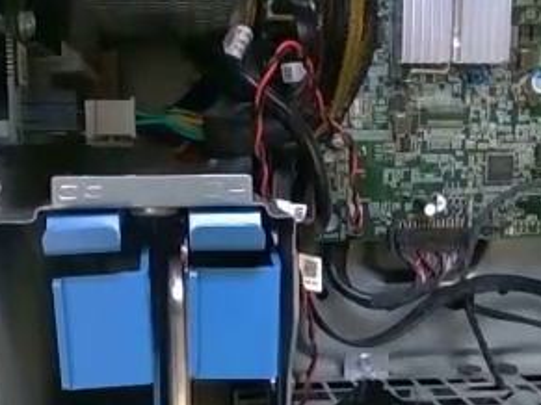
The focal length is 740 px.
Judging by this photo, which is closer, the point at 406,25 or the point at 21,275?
the point at 21,275

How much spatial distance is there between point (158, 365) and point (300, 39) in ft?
0.45

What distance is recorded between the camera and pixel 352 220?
1.009ft

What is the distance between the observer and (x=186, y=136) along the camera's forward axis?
24.0 cm

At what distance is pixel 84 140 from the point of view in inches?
8.12

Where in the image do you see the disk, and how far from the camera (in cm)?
(179, 374), 17.2 cm

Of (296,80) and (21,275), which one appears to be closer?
(21,275)

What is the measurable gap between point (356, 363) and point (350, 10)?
15.9 centimetres

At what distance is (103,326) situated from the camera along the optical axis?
162 millimetres

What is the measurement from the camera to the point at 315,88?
0.24 m

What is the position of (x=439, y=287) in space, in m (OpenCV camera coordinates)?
(0.070, 0.036, 0.310)

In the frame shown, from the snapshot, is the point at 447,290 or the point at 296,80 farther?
the point at 447,290

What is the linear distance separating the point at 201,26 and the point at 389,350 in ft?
0.53

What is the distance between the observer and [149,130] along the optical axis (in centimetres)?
22.7

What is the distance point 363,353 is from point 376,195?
72 mm

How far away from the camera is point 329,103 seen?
0.25 meters

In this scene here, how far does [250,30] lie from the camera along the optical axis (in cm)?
28.7

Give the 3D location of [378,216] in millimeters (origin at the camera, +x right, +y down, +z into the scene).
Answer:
(44, 6, 310)
